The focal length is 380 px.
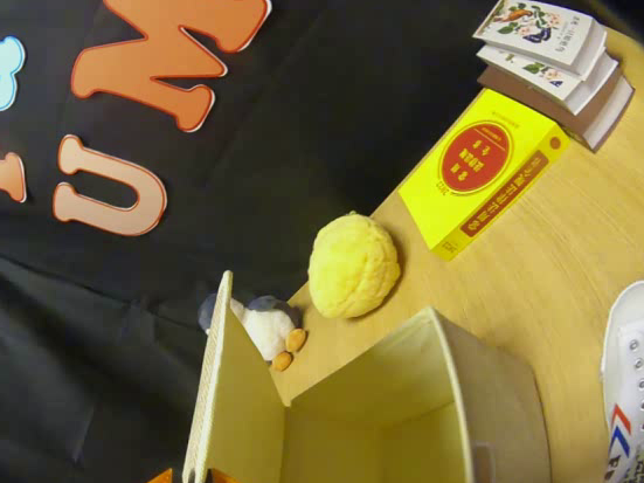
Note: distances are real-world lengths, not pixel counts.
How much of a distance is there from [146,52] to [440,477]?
0.911 metres

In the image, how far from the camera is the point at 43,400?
781mm

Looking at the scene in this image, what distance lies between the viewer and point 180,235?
978mm

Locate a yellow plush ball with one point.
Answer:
[353,264]

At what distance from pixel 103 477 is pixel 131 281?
70.7 cm

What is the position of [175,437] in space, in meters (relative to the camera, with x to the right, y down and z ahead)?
(-0.406, 0.671, 0.939)

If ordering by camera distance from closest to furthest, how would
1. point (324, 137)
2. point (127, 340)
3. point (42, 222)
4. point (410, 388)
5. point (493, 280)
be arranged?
point (410, 388)
point (493, 280)
point (324, 137)
point (42, 222)
point (127, 340)

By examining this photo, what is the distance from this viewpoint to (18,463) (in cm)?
59.5

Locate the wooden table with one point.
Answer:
(552,253)

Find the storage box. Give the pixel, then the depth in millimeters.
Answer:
(482, 463), 187 millimeters

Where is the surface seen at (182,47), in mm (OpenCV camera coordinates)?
(-223, -454, 639)

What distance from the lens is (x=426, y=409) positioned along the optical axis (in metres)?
0.397

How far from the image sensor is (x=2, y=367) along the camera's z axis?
0.767 meters

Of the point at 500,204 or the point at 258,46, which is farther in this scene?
the point at 258,46

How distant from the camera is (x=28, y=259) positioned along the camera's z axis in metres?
1.020

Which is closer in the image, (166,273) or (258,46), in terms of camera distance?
(258,46)

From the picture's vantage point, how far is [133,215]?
92.7 cm

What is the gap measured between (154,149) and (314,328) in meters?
0.575

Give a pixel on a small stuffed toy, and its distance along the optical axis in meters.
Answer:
[271,326], 0.741 meters

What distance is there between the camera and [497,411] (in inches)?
9.45

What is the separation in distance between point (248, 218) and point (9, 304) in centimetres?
85.0
